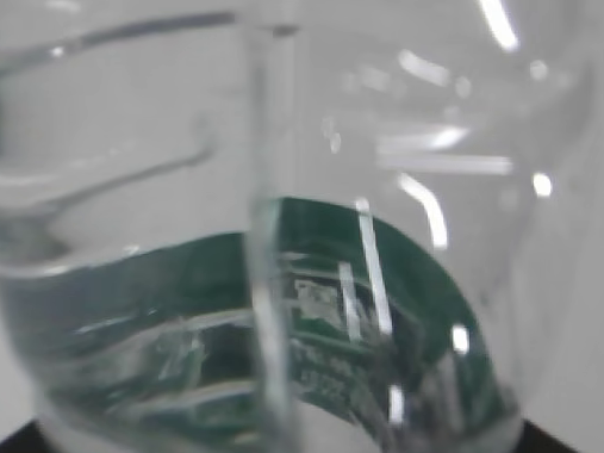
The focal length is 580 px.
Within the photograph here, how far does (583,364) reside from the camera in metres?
0.30

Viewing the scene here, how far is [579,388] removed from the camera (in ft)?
0.96

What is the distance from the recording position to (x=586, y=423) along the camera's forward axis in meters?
0.29

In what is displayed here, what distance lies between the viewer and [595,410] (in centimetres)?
29.1

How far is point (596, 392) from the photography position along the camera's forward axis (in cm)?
29.3

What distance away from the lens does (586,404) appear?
0.957 feet
